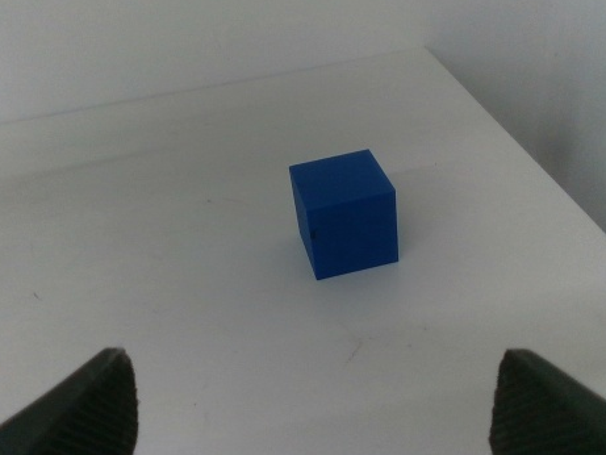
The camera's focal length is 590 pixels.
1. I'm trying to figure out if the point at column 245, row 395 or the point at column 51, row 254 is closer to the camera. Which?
the point at column 245, row 395
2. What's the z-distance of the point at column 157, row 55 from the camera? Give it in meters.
0.599m
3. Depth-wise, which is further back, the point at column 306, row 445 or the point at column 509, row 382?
the point at column 306, row 445
